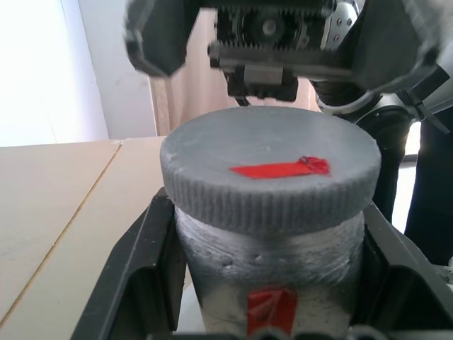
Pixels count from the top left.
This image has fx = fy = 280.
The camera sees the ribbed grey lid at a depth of 66 millimetres.
